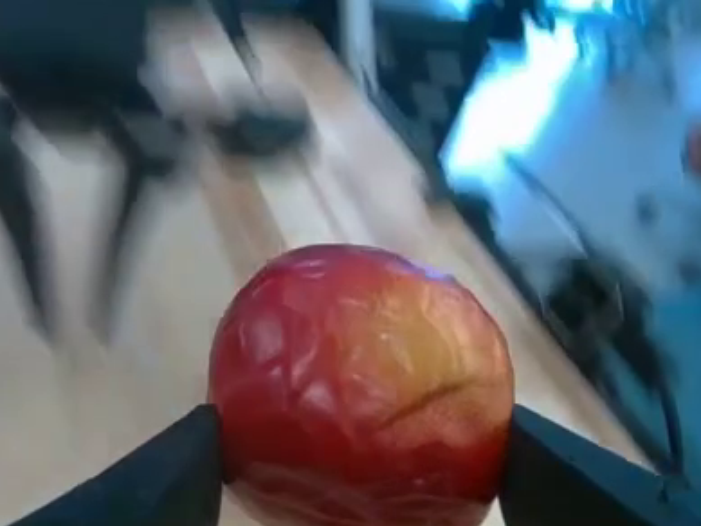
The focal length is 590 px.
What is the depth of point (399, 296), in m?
0.10
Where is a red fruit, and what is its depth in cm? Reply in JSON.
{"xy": [364, 377], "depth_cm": 9.0}
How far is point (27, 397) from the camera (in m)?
0.24
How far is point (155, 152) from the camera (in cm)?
21.4
